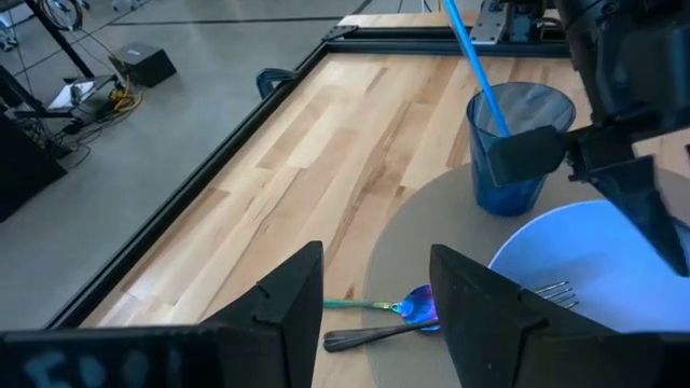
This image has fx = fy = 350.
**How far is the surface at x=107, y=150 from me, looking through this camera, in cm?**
approx. 236.0 cm

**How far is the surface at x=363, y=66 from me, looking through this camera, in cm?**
approx. 64.8 cm

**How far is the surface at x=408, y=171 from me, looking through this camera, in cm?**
approx. 44.1 cm

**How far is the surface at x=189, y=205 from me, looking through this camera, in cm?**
approx. 48.4 cm

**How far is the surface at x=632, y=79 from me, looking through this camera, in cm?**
approx. 17.7 cm

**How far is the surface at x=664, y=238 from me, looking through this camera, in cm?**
approx. 18.9 cm

